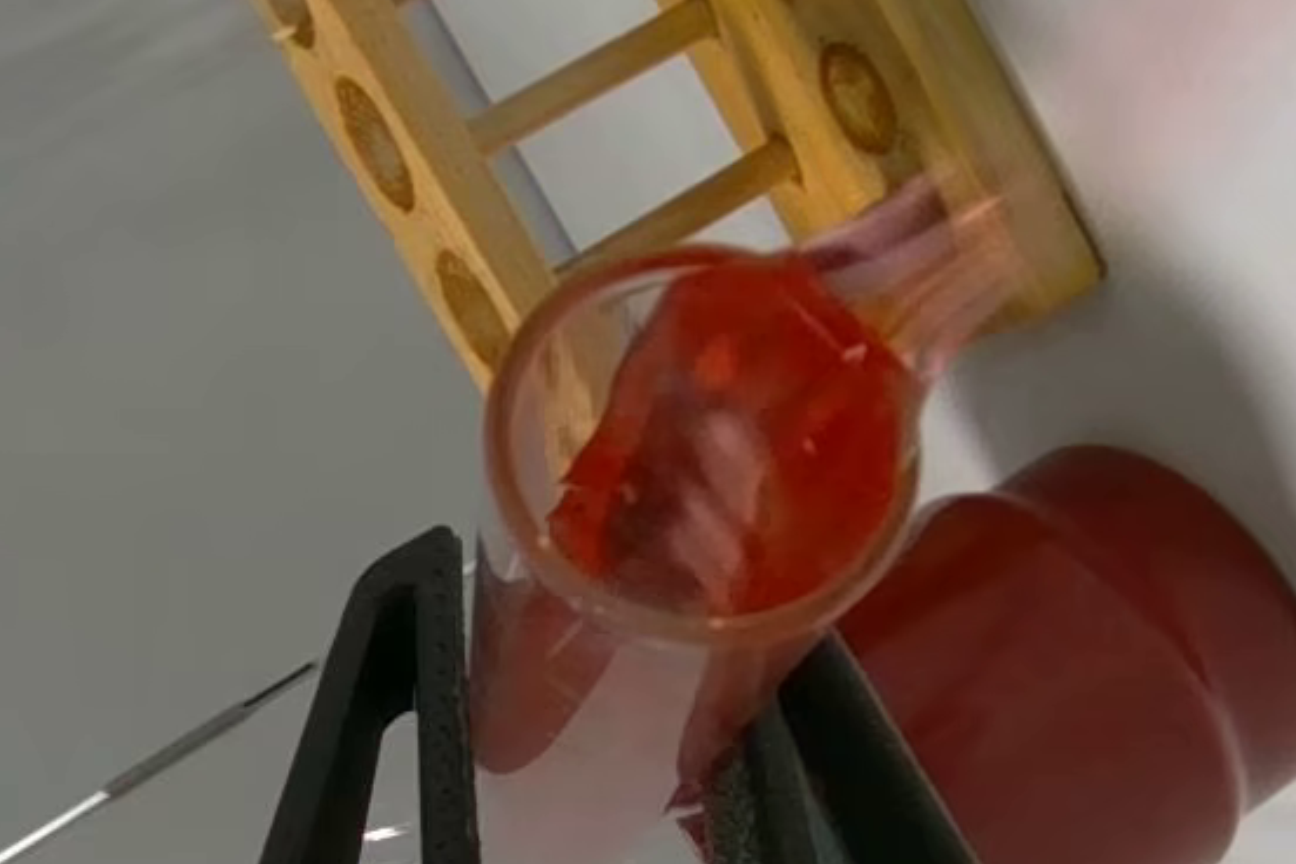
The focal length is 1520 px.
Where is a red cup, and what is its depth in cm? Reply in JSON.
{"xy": [1081, 637], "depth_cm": 23.3}
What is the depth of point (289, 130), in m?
0.428
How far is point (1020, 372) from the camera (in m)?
0.274
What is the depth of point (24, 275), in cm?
41.7
